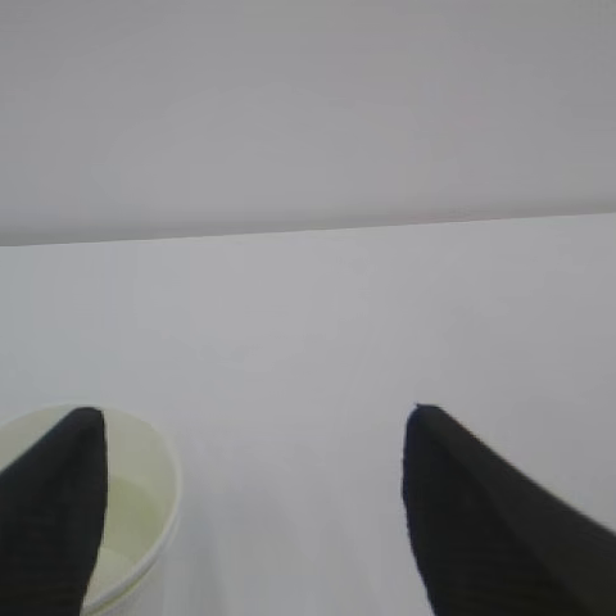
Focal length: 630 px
### Which way and how far, horizontally and vertically, to line the fingers up with the paper cup @ (148, 501)?
3.4 centimeters to the left / 6.9 centimeters down

### How far forward until the jaws are level with the paper cup @ (148, 501)?
roughly 6.9 centimeters

